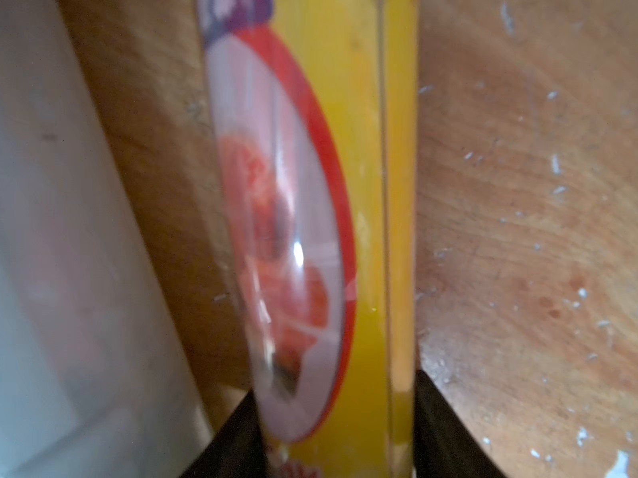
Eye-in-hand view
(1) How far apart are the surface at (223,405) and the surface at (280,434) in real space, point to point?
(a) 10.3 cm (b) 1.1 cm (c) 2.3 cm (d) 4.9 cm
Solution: (d)
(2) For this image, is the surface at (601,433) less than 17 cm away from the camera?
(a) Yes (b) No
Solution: (a)
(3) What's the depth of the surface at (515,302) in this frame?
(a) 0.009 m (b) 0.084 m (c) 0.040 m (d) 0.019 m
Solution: (b)
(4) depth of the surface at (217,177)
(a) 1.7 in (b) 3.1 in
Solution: (b)
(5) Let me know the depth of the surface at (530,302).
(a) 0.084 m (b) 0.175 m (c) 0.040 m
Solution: (a)
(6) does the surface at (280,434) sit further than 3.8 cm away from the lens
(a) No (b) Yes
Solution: (b)
